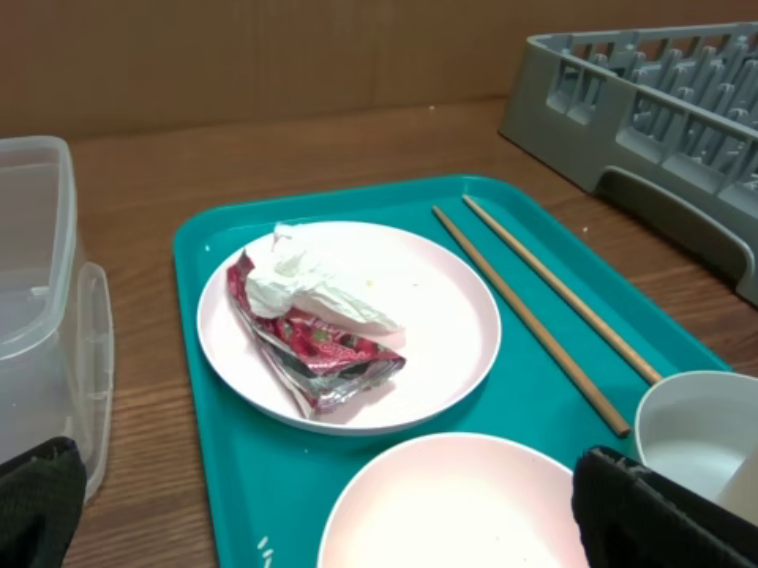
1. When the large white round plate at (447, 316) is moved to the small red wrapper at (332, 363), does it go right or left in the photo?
left
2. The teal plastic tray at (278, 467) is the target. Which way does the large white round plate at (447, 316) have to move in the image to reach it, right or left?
left
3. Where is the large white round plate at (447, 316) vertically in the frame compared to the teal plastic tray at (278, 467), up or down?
up
